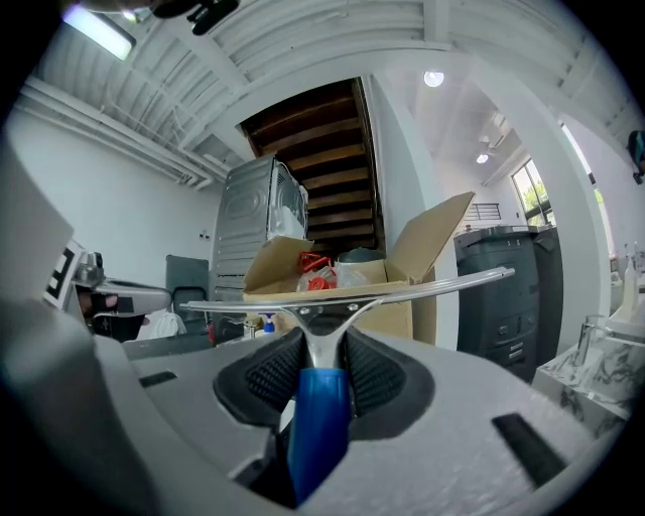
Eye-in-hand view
The image puts pixel <439, 211> at a depth of 0.4 m.
The image puts pixel <325, 234> at a depth of 2.4 m.
The image puts pixel <354, 168> at a depth of 1.6 m.
The image puts pixel <327, 202> at a depth of 1.9 m.
The image puts pixel <259, 176> at a depth of 0.9 m.
